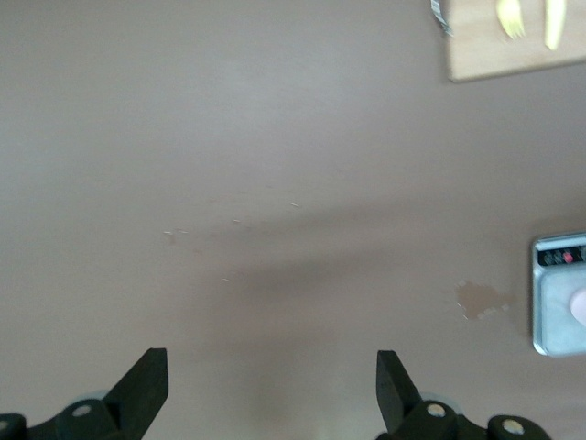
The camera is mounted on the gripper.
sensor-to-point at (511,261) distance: 0.578 m
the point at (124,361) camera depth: 0.613 m
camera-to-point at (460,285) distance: 0.587 m
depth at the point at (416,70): 0.513 m
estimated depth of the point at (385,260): 0.577 m
